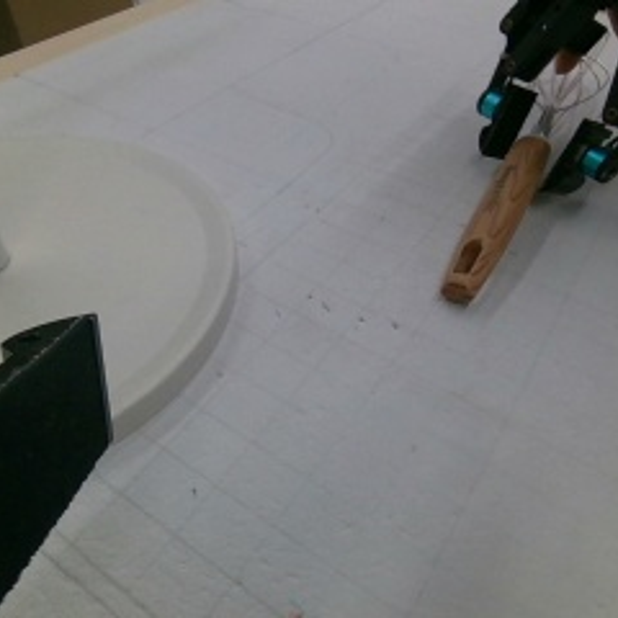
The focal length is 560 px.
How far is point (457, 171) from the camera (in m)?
0.33
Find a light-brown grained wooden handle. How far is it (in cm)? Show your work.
Location: (518, 176)
Edge pixels: (478, 210), (514, 229)
Size in pixels = √((514 − 478)² + (229 − 210)²) = 41 px
True size ≈ 1.9 cm
Distance = focal length × true size / size in pixels = 560 × 1.9 / 41 = 26.0 cm
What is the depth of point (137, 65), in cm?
40.6
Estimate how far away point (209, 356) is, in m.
0.22
